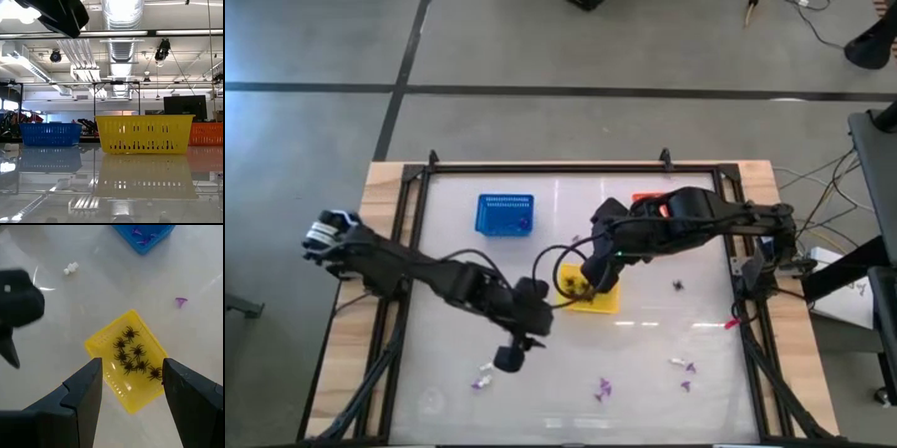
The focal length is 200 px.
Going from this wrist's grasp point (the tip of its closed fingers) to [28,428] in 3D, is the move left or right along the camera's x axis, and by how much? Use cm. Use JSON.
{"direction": "left", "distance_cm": 2.8}

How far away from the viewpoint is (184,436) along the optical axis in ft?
0.270

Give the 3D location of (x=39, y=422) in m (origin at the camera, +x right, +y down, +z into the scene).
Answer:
(-0.012, 0.015, 0.035)

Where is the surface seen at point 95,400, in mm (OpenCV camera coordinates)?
(-7, 26, 83)

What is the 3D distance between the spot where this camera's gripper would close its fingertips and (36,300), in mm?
151

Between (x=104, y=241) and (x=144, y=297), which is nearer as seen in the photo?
(x=144, y=297)

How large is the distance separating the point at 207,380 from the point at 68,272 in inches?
16.71

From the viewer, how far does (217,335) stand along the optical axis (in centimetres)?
39.3

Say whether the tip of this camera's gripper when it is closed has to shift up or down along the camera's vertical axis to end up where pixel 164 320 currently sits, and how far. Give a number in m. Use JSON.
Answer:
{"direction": "up", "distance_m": 0.050}

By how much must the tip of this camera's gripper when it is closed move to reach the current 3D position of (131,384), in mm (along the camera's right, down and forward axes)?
(26, 76, 287)

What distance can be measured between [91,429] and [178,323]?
0.362 meters

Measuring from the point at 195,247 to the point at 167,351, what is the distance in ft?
0.769

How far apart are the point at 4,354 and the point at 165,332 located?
29.0cm

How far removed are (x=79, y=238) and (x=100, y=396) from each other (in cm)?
45.1

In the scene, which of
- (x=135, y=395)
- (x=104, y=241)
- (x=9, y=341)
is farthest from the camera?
(x=104, y=241)

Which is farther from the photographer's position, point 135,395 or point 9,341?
point 135,395

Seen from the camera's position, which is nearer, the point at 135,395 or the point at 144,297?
the point at 135,395

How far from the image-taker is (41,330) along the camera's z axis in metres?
0.445

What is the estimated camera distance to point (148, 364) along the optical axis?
399 millimetres

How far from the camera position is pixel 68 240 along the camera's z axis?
468mm

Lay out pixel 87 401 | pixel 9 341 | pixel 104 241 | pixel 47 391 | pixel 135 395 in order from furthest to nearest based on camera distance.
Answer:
pixel 104 241 > pixel 47 391 > pixel 135 395 > pixel 9 341 > pixel 87 401

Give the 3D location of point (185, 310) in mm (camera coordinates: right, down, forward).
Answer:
(152, -54, 409)

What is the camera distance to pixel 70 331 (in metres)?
0.435

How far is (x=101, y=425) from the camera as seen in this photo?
39.8 cm

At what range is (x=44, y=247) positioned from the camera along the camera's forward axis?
0.473m

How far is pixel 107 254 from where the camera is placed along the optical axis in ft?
1.477

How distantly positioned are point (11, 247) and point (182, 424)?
545 millimetres
